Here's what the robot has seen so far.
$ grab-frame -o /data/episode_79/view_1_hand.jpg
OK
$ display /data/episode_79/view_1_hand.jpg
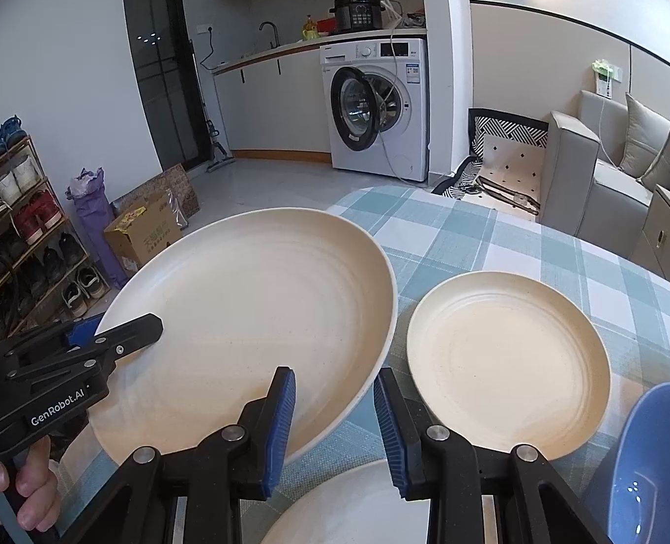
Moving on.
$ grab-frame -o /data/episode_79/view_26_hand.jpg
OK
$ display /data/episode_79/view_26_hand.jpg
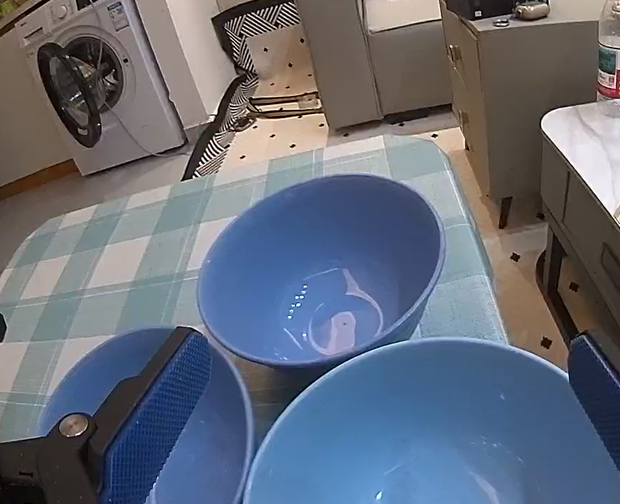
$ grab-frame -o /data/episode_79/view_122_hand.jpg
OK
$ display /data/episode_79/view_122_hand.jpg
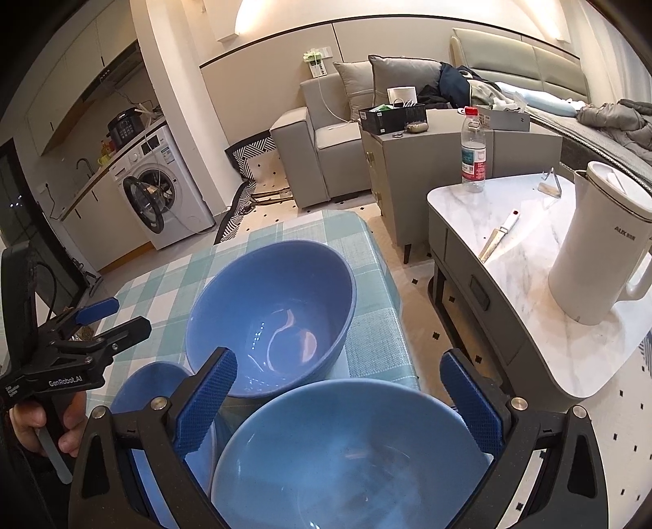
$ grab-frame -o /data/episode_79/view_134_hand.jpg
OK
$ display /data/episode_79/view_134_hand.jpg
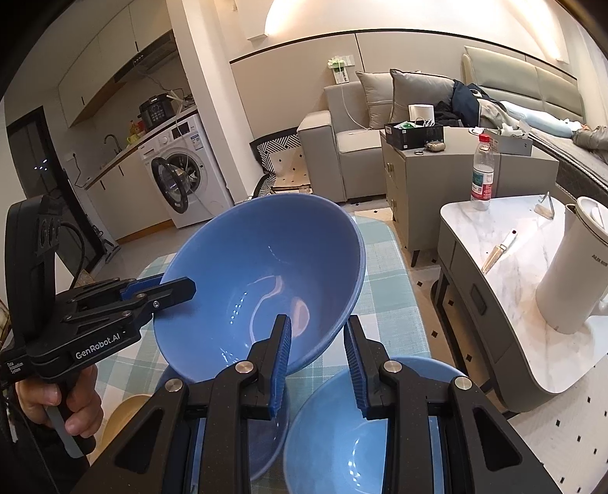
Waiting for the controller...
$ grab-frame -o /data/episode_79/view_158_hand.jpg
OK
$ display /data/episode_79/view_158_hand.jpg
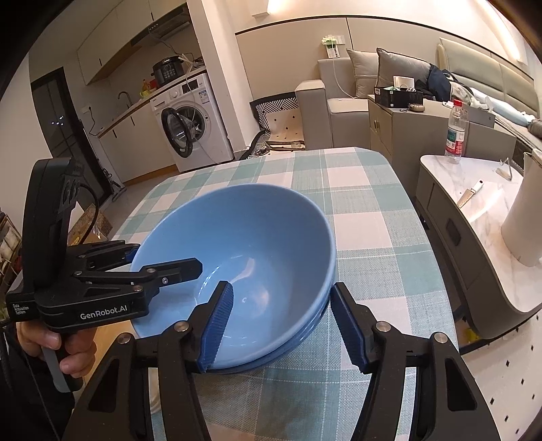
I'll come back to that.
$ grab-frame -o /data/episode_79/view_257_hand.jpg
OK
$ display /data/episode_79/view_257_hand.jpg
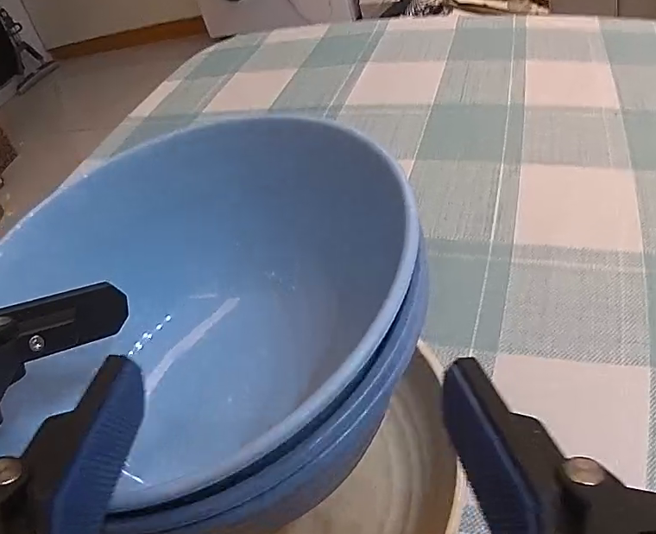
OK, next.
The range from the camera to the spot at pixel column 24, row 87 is 2274 millimeters.
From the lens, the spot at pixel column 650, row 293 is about 237 millimeters away.
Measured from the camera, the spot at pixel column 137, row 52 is 2108 millimeters away.
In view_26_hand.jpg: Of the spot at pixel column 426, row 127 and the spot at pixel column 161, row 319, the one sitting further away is the spot at pixel column 426, row 127.
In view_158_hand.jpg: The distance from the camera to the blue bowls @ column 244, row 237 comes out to 205 millimeters.
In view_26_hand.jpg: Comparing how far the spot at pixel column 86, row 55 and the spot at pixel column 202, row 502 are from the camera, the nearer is the spot at pixel column 202, row 502.
